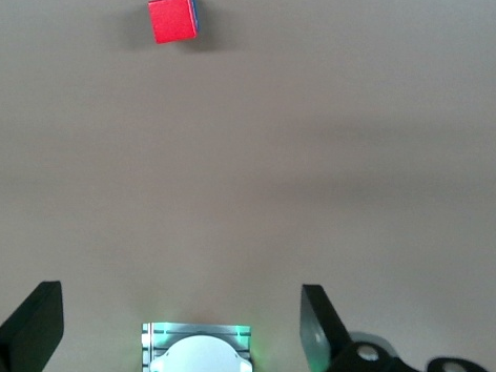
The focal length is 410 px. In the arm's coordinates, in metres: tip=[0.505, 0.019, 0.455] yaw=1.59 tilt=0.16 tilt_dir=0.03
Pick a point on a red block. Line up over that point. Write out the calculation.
Red block: at (173, 13)
Going straight down, the gripper lands at: (201, 101)
Gap right in the image: about -0.030 m
Gap up in the image: about 0.123 m
Image right, in the arm's axes = (cos(yaw), sin(yaw)) = (cos(1.59), sin(1.59)) = (-0.019, 1.000)
Image up, in the arm's axes = (-sin(yaw), cos(yaw)) = (-1.000, -0.019)
Move = gap right * image right + gap up * image up = -0.030 * (-0.019, 1.000) + 0.123 * (-1.000, -0.019) = (-0.122, -0.032) m
Target = tip + move = (0.505, 0.019) + (-0.122, -0.032) = (0.383, -0.013) m
Distance to move = sqrt((-0.122)^2 + (-0.032)^2) = 0.126 m
Already lined up (within 0.02 m)? 0.126 >= 0.02, so no
